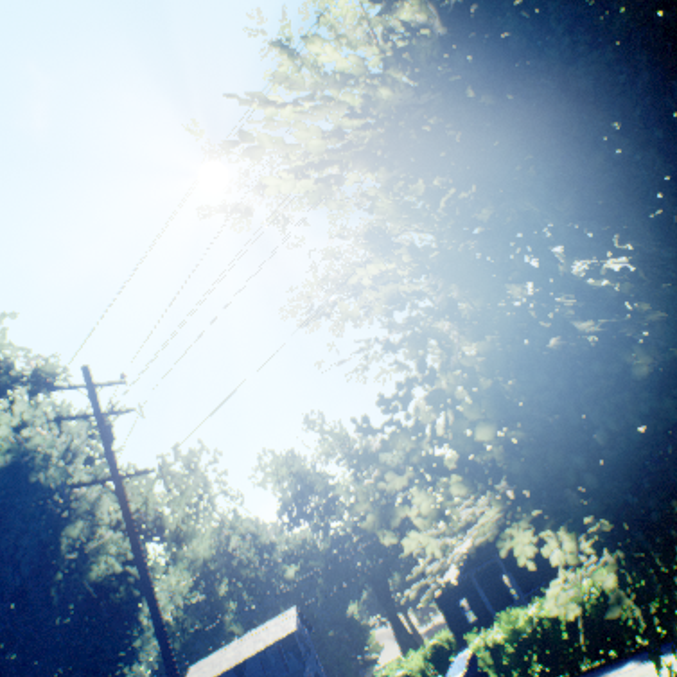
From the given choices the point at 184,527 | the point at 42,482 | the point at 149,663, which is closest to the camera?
the point at 42,482

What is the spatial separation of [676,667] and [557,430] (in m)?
16.2

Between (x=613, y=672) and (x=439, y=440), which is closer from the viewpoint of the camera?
(x=439, y=440)

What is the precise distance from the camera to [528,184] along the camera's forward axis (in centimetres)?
305

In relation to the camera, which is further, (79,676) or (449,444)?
(79,676)

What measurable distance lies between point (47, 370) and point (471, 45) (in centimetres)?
3401

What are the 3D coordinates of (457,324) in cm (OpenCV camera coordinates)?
(72, -12, 358)

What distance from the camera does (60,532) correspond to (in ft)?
75.3

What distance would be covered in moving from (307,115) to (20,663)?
103ft

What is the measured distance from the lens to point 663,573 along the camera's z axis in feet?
10.4

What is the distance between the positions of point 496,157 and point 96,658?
29740 millimetres

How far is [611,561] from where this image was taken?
3.93m

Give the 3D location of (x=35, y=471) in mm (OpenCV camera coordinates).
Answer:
(-11368, 4802, 21573)

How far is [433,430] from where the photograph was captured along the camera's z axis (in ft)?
12.5

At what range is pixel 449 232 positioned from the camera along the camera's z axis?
3153 mm

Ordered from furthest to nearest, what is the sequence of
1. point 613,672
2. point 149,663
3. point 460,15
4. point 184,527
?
point 149,663 > point 184,527 > point 613,672 > point 460,15

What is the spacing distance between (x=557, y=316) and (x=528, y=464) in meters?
0.73

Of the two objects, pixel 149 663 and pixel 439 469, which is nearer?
pixel 439 469

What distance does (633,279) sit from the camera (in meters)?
2.55

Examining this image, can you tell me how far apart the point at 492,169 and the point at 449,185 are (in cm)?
32

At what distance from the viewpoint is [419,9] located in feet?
11.5

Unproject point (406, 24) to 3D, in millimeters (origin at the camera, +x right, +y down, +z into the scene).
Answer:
(416, -1932, 3322)

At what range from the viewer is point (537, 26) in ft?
10.6
